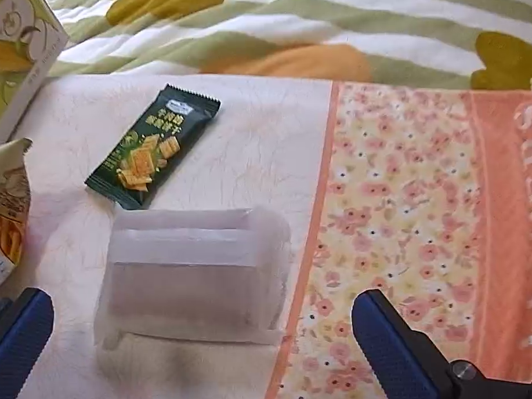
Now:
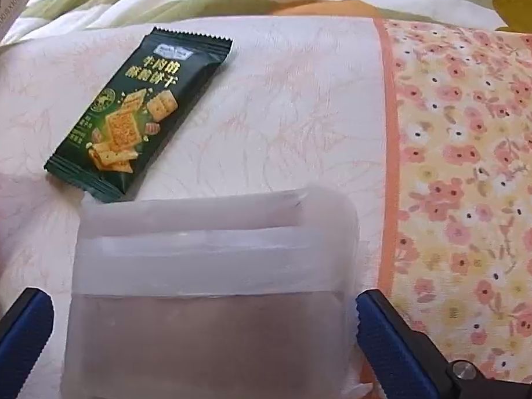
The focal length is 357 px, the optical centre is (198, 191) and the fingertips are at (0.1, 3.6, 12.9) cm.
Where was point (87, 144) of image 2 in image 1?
[117, 170]
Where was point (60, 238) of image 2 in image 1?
[95, 230]
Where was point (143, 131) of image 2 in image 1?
[155, 164]
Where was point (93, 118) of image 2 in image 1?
[122, 151]
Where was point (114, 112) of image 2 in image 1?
[136, 149]
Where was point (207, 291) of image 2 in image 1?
[188, 261]
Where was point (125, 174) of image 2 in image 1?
[142, 192]
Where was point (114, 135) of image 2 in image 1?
[136, 165]
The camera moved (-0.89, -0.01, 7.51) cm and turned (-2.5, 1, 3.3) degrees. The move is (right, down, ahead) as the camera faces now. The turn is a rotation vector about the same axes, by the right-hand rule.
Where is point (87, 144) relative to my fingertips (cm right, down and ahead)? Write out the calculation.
In image 1: (117, 170)
Lens distortion: small
Corrected for the turn = (117, 170) rotated by (2.5, -1, -3.3) degrees = (109, 159)
Shift in x = 109 - 87 = 22 px
Pixels from centre = 109 - 198 = -89 px
Depth = (focal length × move right - pixels from centre × move ahead) / shift = (357 × (-0.89) - (-89) × 7.51) / 22 = (-317.73 - (-668.39)) / 22 = 350.66 / 22 = 15.9 cm
Right of the camera ≈ -5.1 cm
Down from the camera ≈ -2.2 cm
From the fingertips = (right, down, depth) - fingertips = (-5.1, -2.2, 15.9) - (0.1, 3.6, 12.9) = (-5.2, -5.8, 3.0) cm
Between the fingers? no
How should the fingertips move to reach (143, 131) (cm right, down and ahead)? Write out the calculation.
In image 1: (155, 164)
Lens distortion: small
Corrected for the turn = (155, 164) rotated by (2.5, -1, -3.3) degrees = (147, 151)
Shift in y = 151 - 131 = 20 px
Pixels from centre = 151 - 191 = -40 px
Depth = (focal length × move down - pixels from centre × move ahead) / shift = (357 × (-0.01) - (-40) × 7.51) / 20 = (-3.57 - (-300.4)) / 20 = 296.83 / 20 = 14.8 cm
Right of the camera = (x - centre x) × depth / focal length = (143 - 198) × 14.8 / 357 = -2.3 cm
Down from the camera = (y - centre y) × depth / focal length = (131 - 191) × 14.8 / 357 = -2.5 cm
From the fingertips = (right, down, depth) - fingertips = (-2.3, -2.5, 14.8) - (0.1, 3.6, 12.9) = (-2.4, -6.1, 1.9) cm
Between the fingers? no
